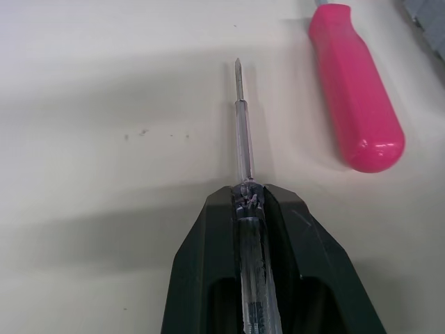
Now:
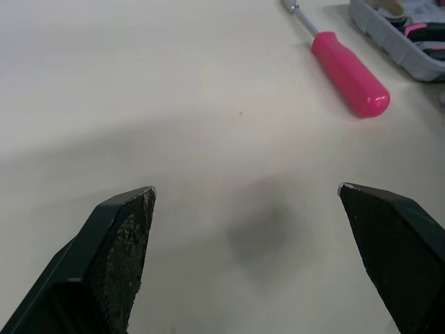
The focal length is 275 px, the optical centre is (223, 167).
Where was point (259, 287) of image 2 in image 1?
out of view
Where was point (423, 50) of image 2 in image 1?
out of view
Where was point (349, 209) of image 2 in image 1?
on the gripper
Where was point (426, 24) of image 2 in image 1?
out of view
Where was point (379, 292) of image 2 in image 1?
on the gripper
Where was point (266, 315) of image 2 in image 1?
out of view
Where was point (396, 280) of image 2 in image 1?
on the gripper
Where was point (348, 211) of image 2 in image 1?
on the gripper
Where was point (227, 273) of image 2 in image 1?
out of view
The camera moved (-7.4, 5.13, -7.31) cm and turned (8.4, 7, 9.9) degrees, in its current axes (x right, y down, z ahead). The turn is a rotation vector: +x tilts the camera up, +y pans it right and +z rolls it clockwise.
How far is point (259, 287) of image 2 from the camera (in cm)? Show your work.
In image 1: out of view, so can't triangulate
Depth ≈ 11.1 cm
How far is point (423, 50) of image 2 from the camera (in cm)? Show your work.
In image 1: out of view, so can't triangulate
Depth ≈ 20.7 cm
